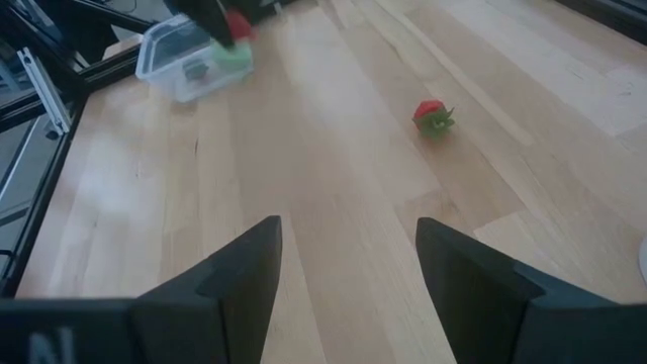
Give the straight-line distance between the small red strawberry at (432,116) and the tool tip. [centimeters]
24.3 centimeters.
